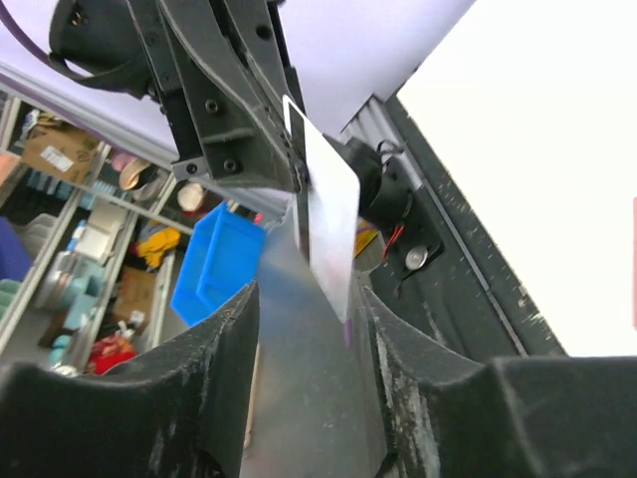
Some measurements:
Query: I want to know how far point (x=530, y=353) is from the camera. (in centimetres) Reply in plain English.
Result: Looking through the camera, point (x=530, y=353) is about 32.2 cm away.
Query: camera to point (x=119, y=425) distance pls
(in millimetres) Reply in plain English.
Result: The range from the camera to point (x=119, y=425) is 52 mm.
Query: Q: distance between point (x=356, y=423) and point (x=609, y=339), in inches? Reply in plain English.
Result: A straight line from point (x=356, y=423) to point (x=609, y=339) would be 10.5 in long.
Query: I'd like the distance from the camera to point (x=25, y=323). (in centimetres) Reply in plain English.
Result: Measured from the camera, point (x=25, y=323) is 189.3 cm away.
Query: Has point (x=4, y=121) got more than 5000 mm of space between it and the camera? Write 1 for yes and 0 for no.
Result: 0
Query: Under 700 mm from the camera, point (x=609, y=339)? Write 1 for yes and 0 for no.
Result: 1
